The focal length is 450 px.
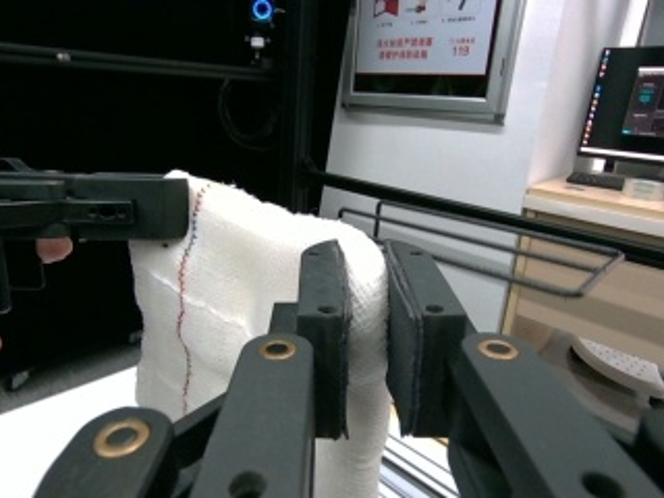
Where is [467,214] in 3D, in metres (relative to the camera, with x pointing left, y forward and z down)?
(-0.348, 1.163, -0.088)

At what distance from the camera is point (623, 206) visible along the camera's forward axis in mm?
1209

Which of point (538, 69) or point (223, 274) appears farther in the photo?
point (538, 69)

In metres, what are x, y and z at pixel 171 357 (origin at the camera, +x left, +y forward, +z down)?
(0.071, 0.197, 0.048)

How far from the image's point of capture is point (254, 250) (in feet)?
0.52

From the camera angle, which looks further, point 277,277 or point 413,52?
point 413,52

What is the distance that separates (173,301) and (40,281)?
2.49 inches

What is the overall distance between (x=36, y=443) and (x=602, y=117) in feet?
5.81

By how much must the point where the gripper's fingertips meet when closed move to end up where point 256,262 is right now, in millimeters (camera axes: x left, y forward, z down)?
(33, 47, -2)

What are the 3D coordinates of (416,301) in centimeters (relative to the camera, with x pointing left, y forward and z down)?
(-1.5, 8.2, 1.0)

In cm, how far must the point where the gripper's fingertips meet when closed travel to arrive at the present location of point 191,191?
9.2

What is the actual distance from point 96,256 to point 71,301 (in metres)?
0.17

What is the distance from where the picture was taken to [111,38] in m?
1.17

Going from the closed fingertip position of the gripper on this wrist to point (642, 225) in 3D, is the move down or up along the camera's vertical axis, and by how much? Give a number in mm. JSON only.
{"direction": "up", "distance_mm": 67}

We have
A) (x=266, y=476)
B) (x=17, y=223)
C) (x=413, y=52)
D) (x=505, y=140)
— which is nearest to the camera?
(x=266, y=476)

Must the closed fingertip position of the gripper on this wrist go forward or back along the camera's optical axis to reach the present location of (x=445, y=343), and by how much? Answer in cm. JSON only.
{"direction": "back", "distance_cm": 3.5}

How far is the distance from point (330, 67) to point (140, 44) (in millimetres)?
570

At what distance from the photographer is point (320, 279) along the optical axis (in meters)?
0.09

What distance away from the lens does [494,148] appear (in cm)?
139.1

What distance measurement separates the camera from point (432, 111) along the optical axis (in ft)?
4.94

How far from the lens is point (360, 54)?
5.390ft

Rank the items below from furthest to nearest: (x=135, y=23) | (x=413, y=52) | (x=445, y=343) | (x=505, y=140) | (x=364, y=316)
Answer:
(x=413, y=52) > (x=505, y=140) > (x=135, y=23) > (x=364, y=316) > (x=445, y=343)

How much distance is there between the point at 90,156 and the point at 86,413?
0.97 m

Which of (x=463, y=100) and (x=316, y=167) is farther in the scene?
(x=316, y=167)

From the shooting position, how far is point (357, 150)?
1.75 m

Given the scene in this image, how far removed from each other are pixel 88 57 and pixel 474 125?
109.7cm

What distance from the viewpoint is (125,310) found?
1657 mm
